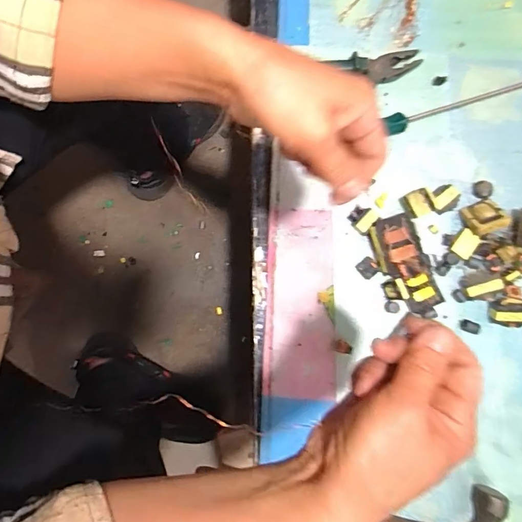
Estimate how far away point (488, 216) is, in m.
0.43
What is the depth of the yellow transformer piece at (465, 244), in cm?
45.5
